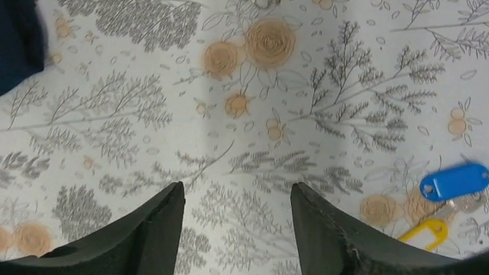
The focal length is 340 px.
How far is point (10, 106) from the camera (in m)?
0.30
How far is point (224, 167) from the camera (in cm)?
28.4
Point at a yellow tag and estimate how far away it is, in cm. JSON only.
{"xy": [430, 233], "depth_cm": 26.6}
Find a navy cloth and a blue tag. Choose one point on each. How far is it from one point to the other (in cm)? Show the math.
Navy cloth: pixel (2, 38), depth ≈ 26.1 cm
Blue tag: pixel (469, 178), depth ≈ 25.0 cm
Difference across the image ≈ 37.5 cm
Depth difference = 26.1 - 25.0 = 1.1 cm
Straight-line distance = √(difference across the image² + depth difference²) = √(37.5² + 1.1²) = 37.5 cm
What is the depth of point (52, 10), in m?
0.29
